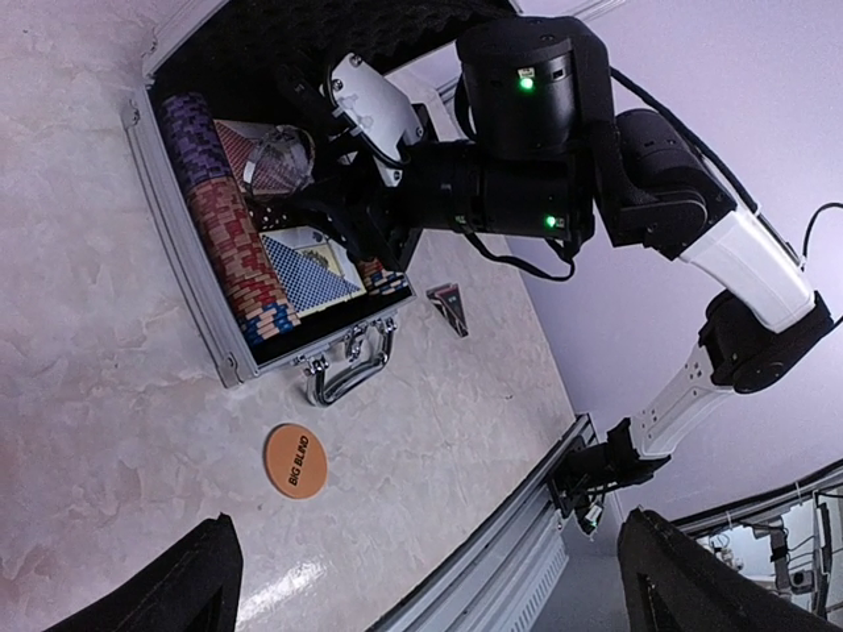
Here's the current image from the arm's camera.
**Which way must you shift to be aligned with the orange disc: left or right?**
left

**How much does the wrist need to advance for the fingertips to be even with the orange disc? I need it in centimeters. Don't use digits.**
fifteen centimetres

